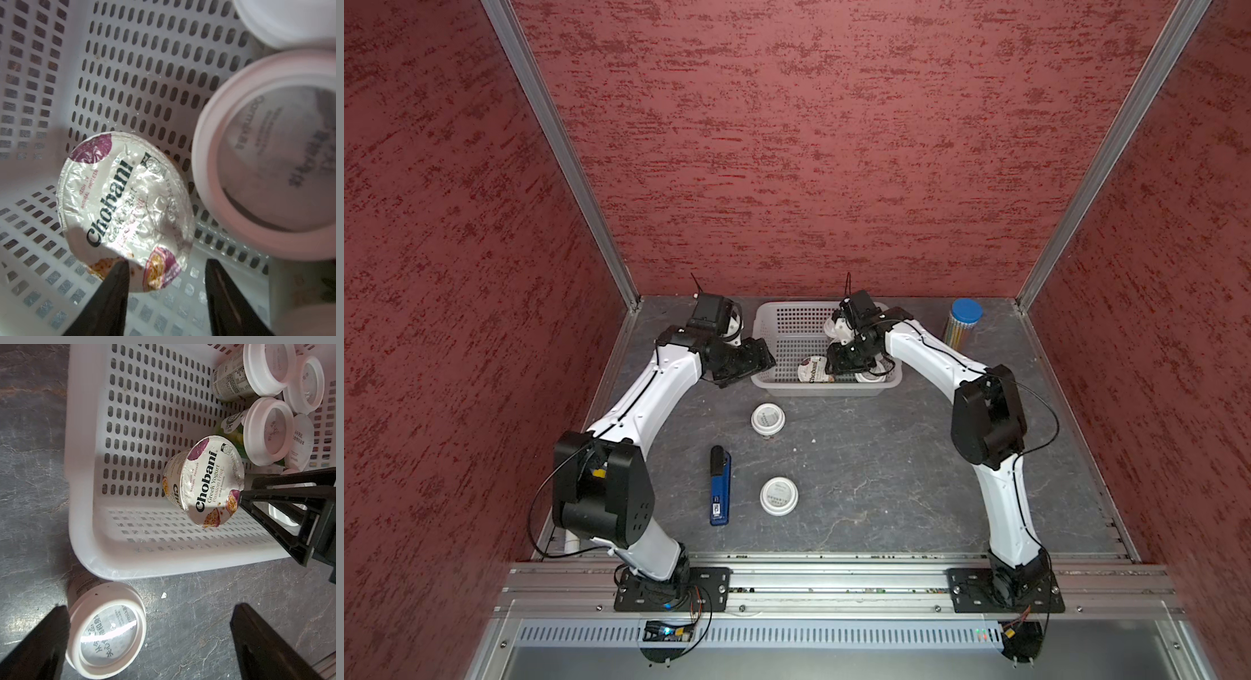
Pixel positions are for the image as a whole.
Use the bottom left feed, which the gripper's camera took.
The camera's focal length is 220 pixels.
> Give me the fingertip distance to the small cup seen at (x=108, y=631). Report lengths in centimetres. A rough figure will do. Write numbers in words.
Twelve centimetres.
